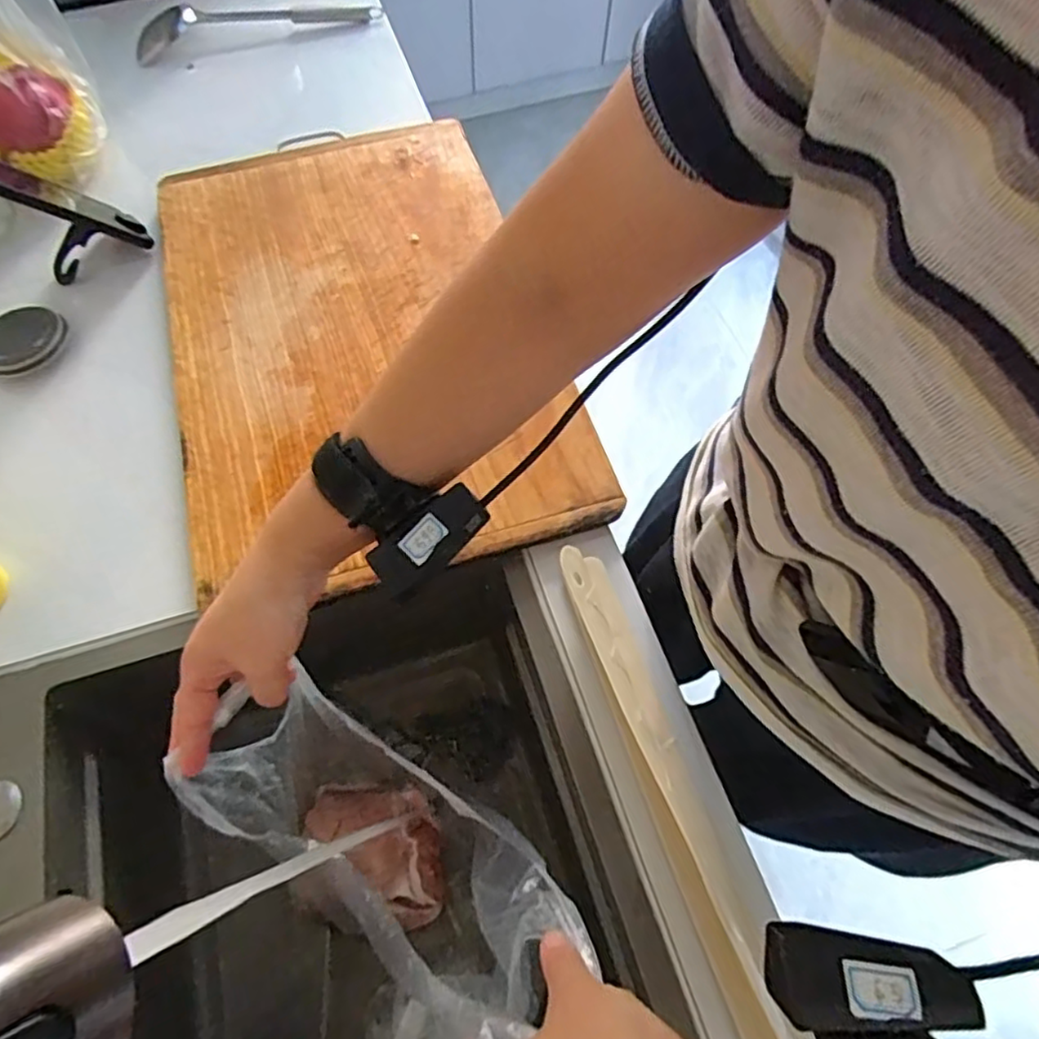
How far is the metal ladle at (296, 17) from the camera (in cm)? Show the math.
Endpoints: (135, 51), (380, 6)
Physical size ≈ 32.9 cm
Size in the image = √((380 - 135)² + (51 - 6)²) = 249 px
Focal length ≈ 660 px
Distance from the camera = focal length × physical size / size in the image = 660 × 32.9 / 249 = 87.2 cm
